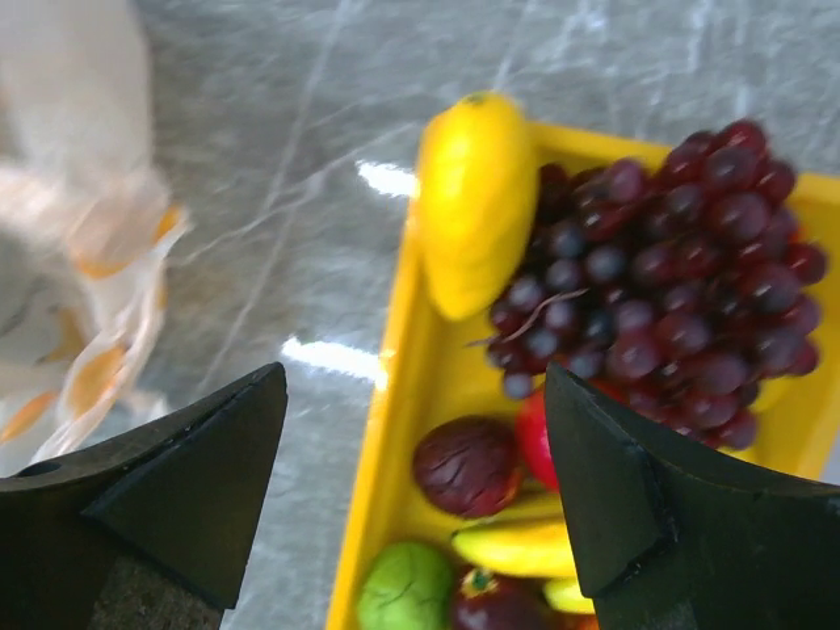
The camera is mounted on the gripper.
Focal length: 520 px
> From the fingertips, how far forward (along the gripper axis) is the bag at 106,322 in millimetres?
106
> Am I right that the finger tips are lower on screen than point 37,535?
No.
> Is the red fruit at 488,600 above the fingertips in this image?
No.
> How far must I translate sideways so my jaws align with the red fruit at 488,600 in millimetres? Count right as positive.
41
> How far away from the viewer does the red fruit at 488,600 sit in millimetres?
312
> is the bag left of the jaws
Yes.
